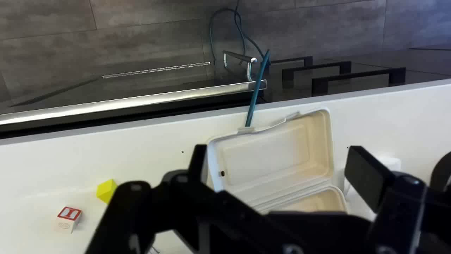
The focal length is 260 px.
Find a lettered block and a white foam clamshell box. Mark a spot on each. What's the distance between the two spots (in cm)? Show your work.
Lettered block: at (69, 215), depth ≈ 45.0 cm
White foam clamshell box: at (273, 159), depth ≈ 46.8 cm
Gap in the image plane ≈ 37.0 cm
Depth gap = 46.8 − 45.0 = 1.8 cm
Straight-line distance = √(gap in the image plane² + depth gap²) = √(37.0² + 1.8²) = 37.0 cm
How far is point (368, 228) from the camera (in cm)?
8.7
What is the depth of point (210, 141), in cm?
41.1
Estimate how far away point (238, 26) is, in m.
1.24
